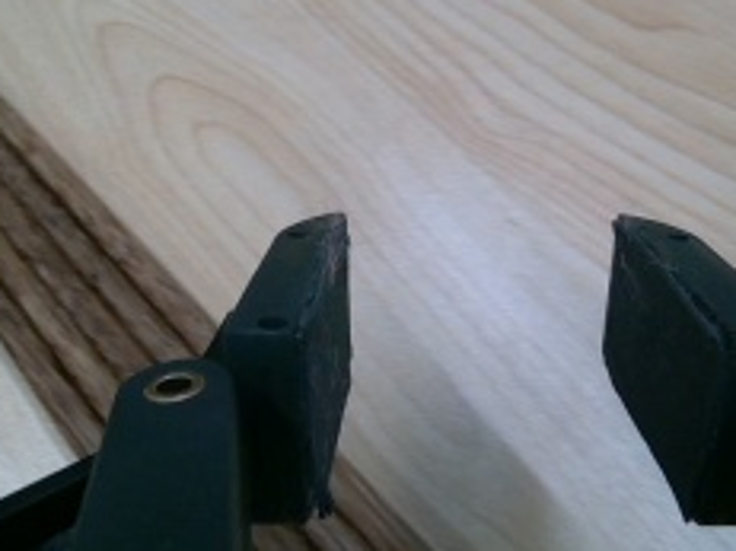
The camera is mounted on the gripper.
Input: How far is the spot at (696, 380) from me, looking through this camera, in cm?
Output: About 7.5 cm.
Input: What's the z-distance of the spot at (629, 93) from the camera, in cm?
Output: It's roughly 17.8 cm from the lens.
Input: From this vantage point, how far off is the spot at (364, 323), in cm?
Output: Roughly 14.5 cm.
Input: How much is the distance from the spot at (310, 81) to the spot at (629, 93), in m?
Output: Around 0.085 m.
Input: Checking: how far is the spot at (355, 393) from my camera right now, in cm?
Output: 13.7 cm or so.
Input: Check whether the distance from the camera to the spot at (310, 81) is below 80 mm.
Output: nope
